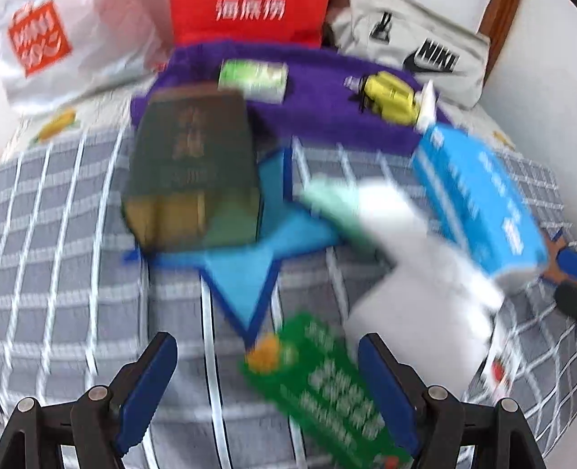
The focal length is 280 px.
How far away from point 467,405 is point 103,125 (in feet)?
1.237

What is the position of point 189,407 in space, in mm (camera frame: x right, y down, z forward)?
(-54, 94, 124)

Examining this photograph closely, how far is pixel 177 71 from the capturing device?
24.8cm

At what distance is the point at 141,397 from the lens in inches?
2.55

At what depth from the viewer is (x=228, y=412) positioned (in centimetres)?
12.8

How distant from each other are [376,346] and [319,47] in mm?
444

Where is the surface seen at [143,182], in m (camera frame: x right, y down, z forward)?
(-0.077, -0.030, 0.133)

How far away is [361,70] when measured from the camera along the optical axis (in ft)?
1.202

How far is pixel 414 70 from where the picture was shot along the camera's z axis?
1.220ft

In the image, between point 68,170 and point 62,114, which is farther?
point 62,114

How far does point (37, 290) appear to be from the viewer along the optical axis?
142 millimetres

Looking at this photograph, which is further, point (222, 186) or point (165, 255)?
point (165, 255)

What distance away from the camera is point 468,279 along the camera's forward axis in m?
0.157

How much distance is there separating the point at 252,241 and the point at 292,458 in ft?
0.456

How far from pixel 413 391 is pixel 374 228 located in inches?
4.88

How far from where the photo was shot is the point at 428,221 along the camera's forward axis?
0.759ft

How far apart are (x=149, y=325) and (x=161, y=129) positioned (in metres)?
0.124

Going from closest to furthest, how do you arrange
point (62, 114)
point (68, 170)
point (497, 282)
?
1. point (497, 282)
2. point (68, 170)
3. point (62, 114)

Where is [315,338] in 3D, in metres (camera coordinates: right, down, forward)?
(0.016, 0.060, 0.154)

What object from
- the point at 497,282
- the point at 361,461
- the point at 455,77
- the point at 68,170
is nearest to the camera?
the point at 361,461

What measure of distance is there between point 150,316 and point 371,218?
158 mm

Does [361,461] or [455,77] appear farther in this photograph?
[455,77]

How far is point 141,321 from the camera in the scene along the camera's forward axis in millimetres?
142
